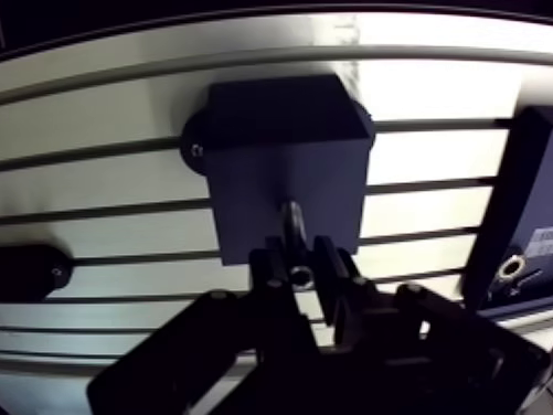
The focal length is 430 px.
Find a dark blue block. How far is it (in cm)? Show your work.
Pixel: (282, 144)
Opposite edges: (203, 176), (368, 157)
Apparent size = √((368 − 203)² + (176 − 157)²) = 166 px
Physical size ≈ 7.6 cm
Depth = focal length × physical size / apparent size = 430 × 7.6 / 166 = 19.7 cm
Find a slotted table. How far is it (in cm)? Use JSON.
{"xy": [88, 188], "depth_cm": 28.4}
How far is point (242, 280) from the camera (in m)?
0.34
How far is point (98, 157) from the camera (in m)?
0.27
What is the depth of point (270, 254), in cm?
16.1
